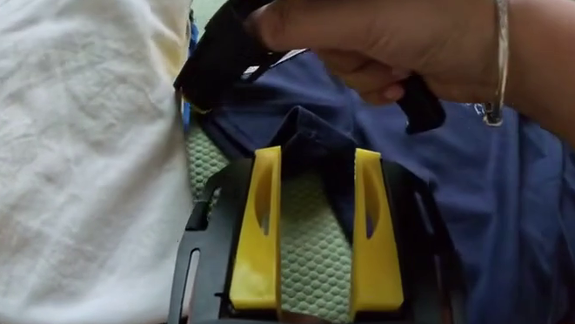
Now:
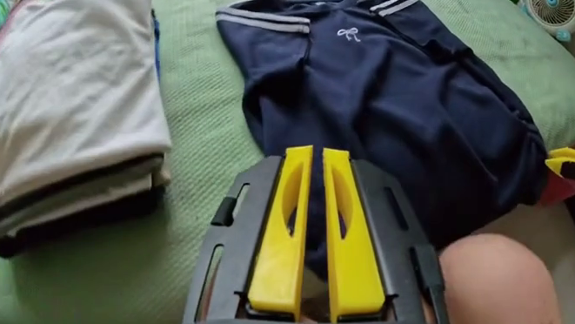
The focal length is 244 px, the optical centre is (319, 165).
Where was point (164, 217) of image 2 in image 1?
out of view
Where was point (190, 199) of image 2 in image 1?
out of view
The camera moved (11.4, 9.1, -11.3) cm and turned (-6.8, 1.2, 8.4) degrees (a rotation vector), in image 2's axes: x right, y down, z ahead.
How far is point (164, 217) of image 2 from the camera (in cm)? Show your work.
Same point in image 1: out of view, so can't triangulate
Depth: about 26.4 cm
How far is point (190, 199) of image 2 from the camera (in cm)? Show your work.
Same point in image 1: out of view, so can't triangulate
Depth: about 27.9 cm
